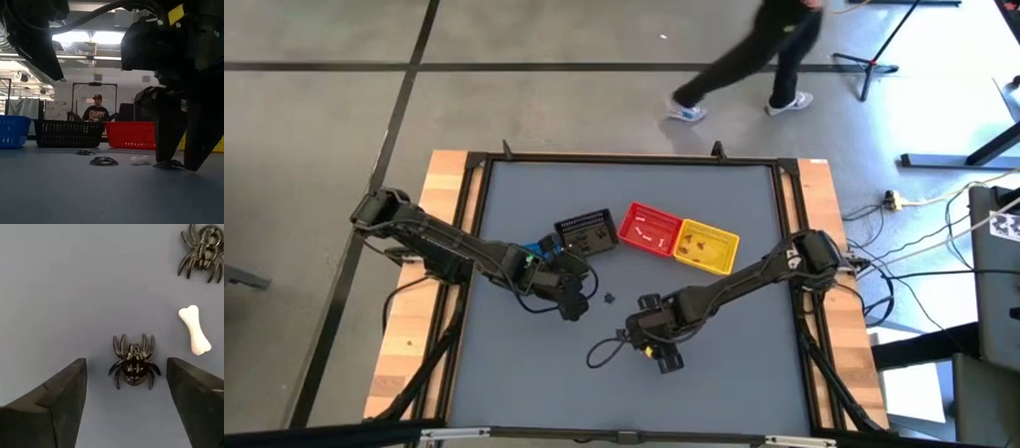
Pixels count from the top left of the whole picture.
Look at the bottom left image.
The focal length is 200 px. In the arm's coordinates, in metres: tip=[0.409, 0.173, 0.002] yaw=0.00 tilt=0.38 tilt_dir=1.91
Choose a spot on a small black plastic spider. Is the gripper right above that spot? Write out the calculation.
Small black plastic spider: pixel (134, 362)
Where the gripper would land: (128, 369)
Gap right in the image ≈ 0.004 m
Gap up in the image ≈ 0.004 m
Image right, in the arm's axes = (cos(yaw), sin(yaw)) = (cos(0.00), sin(0.00)) = (1.000, 0.000)
Image up, in the arm's axes = (-sin(yaw), cos(yaw)) = (0.000, 1.000)
Move = gap right × image right + gap up × image up = 0.004 × (1.000, 0.000) + 0.004 × (0.000, 1.000) = (0.004, 0.004) m
Target = tip + move = (0.409, 0.173) + (0.004, 0.004) = (0.413, 0.177) m
Distance to move = √(0.004² + 0.004²) = 0.006 m
Lined up (within 0.02 m)? 0.006 < 0.02, so yes
